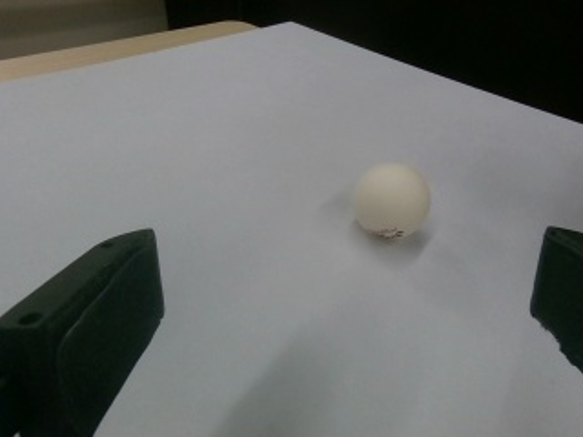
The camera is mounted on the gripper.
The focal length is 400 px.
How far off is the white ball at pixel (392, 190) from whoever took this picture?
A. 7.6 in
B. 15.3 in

A

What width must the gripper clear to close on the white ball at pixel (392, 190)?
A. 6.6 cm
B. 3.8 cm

B

